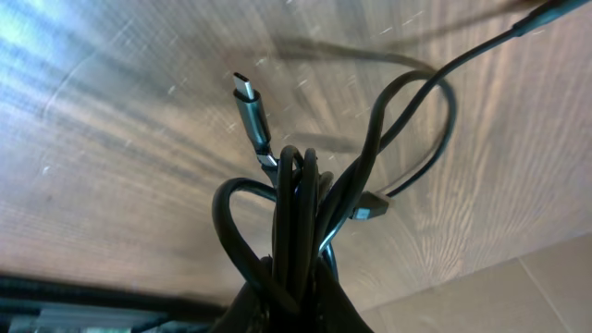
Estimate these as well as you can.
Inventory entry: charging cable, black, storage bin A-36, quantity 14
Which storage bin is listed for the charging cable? Bin A-36
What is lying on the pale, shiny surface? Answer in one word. Cable
Which one is closer up, pixel column 77, row 171 or the point near column 249, row 94? Between pixel column 77, row 171 and the point near column 249, row 94, the one closer to the camera is the point near column 249, row 94.
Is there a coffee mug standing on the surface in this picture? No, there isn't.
Farther one, pixel column 476, row 144 or pixel column 58, row 178? Between pixel column 476, row 144 and pixel column 58, row 178, the one lying at greater depth is pixel column 476, row 144.
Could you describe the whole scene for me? A dark cable with a metal-tipped connector lies looped on a pale, shiny surface that reflects spots of light. Blurry black shapes reach in from the bottom of the view, close to the camera. The lower right corner shows a plain beige area beyond the edge of the surface.
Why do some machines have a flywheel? A flywheel stores rotational energy and helps keep the machine's speed steady.
what is distance of pixel column 467, row 201 to the camera From the viewpoint of this photo, pixel column 467, row 201 is 34.1 centimeters away.
